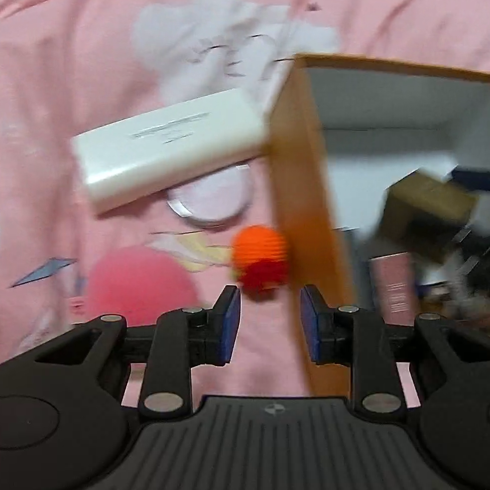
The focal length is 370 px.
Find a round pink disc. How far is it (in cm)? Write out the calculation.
Position in the image: (212, 196)
Endpoints: (177, 214), (253, 186)
Span in pixels = √((253 − 177)² + (214 − 186)²) = 81 px
True span ≈ 7.0 cm
Depth = focal length × true span ÷ span in pixels = 370 × 7.0 ÷ 81 = 32.0 cm
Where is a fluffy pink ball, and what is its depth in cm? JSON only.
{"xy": [139, 287], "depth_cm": 20.9}
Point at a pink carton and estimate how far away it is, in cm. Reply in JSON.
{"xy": [393, 287], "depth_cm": 23.3}
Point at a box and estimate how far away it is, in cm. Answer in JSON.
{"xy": [306, 221], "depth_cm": 24.5}
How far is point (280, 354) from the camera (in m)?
0.278
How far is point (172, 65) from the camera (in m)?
0.312
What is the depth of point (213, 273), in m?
0.291
